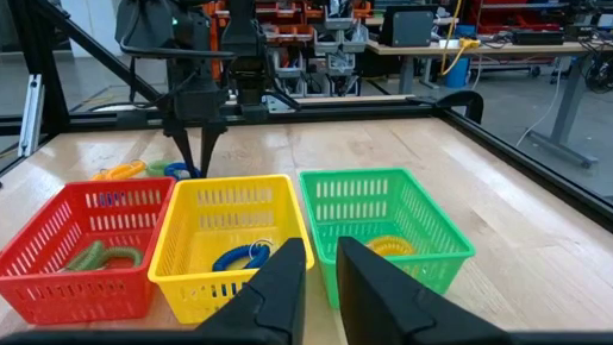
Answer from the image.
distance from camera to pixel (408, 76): 2410mm
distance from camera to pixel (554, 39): 2454mm
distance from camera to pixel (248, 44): 633mm
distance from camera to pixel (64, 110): 662mm
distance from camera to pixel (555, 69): 5078mm
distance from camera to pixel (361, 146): 611mm
